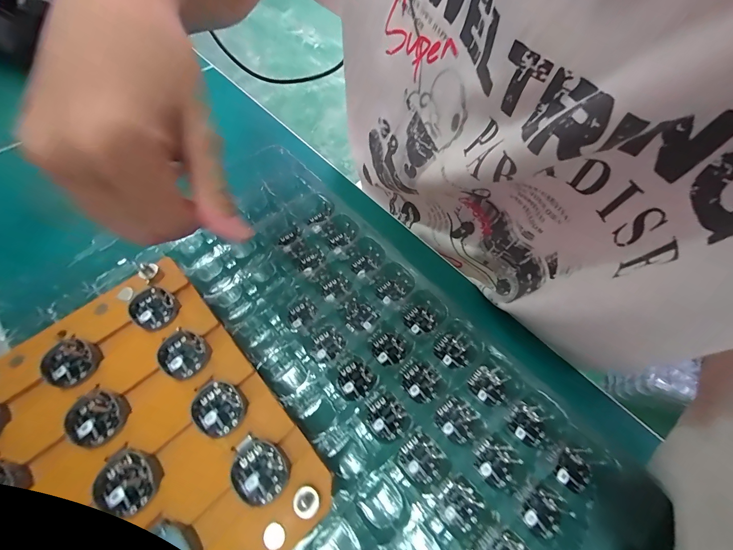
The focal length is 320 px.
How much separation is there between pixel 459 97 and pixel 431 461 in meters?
0.227

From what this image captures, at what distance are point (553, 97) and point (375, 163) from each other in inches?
7.51

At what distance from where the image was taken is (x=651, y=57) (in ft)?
0.364

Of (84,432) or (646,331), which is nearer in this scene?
(646,331)

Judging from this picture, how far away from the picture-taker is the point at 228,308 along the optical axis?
9.84 inches

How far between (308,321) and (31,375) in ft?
0.537

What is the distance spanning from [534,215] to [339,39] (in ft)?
6.288

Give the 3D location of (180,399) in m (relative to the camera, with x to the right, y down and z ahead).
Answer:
(-0.106, 0.071, 0.181)

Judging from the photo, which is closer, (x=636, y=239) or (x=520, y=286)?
(x=636, y=239)

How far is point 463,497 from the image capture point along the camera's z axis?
0.627ft

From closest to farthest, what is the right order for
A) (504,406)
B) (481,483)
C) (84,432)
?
(84,432) → (481,483) → (504,406)

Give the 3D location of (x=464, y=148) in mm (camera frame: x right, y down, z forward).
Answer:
(62, -80, 202)

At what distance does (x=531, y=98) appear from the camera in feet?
0.501

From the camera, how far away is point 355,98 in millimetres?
295

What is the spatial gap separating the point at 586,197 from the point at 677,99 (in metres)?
0.058

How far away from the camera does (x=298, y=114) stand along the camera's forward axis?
1.415 meters

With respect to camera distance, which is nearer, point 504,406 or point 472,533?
point 472,533

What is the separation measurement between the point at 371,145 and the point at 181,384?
0.257 metres

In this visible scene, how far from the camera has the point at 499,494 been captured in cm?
19.0

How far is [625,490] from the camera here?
0.589 feet

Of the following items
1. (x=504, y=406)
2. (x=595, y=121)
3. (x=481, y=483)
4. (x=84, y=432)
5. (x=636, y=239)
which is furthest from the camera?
(x=504, y=406)

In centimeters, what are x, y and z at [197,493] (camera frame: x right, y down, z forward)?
(-8.5, 11.0, 16.0)

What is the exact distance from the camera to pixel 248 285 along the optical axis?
25.8cm
